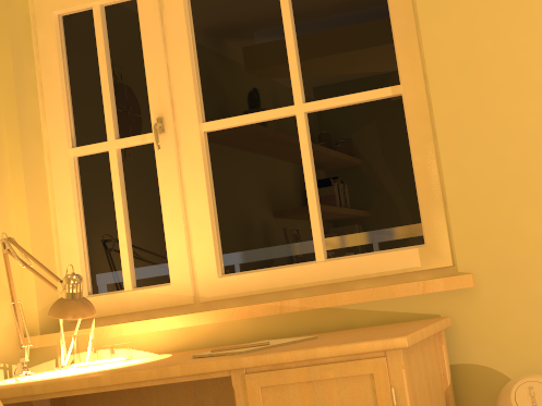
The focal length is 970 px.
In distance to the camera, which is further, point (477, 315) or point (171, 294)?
point (171, 294)

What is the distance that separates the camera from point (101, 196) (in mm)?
3596

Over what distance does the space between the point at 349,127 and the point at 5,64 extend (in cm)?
128

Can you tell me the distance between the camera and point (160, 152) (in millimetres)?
3494

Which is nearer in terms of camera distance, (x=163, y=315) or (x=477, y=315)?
(x=477, y=315)

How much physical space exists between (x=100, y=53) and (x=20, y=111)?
1.16 ft

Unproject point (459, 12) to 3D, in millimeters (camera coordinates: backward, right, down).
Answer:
(-3024, 601, -609)

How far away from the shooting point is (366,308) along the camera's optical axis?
3.09m

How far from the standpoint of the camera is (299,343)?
270cm

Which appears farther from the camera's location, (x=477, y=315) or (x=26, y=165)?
(x=26, y=165)

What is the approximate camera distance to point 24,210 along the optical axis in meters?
3.52

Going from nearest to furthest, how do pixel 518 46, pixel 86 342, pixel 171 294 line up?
pixel 518 46 → pixel 86 342 → pixel 171 294

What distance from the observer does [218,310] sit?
321cm

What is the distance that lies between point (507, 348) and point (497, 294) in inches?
6.6

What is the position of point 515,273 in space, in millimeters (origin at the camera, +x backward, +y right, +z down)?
(-2935, 750, 219)

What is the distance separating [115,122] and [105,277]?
0.56m

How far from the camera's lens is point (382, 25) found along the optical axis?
3.27 meters

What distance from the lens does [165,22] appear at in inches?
139

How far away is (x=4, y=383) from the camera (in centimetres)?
290

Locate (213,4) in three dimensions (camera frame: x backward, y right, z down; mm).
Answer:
(-3482, -207, -715)

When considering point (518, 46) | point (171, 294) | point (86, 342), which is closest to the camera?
point (518, 46)

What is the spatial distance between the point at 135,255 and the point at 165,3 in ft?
3.00

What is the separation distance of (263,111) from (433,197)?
2.22ft
